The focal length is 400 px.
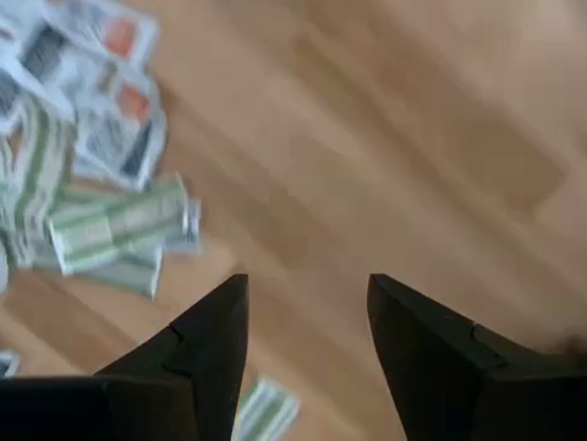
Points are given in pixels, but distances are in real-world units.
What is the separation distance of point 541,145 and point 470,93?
0.048m

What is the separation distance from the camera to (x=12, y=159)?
237 millimetres

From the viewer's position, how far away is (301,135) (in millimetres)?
229

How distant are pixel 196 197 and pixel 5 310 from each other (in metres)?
0.152

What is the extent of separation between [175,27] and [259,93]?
6.2 centimetres

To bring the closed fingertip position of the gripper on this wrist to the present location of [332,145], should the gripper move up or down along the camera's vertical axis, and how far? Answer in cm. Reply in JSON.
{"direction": "up", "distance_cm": 6.2}

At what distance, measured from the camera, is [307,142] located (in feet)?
0.752

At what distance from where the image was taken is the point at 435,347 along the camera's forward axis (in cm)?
7.0

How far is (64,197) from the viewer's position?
0.781ft

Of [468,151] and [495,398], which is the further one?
[468,151]

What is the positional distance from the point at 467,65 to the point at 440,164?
0.181 ft

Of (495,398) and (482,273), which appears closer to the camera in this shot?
(495,398)

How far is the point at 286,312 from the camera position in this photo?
243 mm

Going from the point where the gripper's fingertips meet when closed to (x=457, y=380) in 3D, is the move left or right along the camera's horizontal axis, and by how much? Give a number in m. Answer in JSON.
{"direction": "right", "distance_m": 0.020}

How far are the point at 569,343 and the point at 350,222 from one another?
14.6 centimetres

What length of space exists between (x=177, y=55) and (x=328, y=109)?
9.3 cm

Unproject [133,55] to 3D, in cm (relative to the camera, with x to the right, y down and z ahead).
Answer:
(-9.4, -9.6, 22.7)

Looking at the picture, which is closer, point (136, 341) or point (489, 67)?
point (489, 67)

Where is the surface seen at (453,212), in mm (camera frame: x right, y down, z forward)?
(91, -5, 230)

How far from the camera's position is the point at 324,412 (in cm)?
25.0

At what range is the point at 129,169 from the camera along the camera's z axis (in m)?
0.231

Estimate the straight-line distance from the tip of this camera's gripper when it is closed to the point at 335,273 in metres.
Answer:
0.131

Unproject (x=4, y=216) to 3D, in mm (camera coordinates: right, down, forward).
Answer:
(-183, -3, 240)

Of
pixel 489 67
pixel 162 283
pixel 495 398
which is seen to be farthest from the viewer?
pixel 162 283

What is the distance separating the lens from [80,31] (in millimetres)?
225

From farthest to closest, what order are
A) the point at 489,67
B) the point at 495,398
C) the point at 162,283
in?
the point at 162,283
the point at 489,67
the point at 495,398

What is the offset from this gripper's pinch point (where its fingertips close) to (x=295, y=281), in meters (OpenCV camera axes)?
(-0.005, 0.018, 0.131)
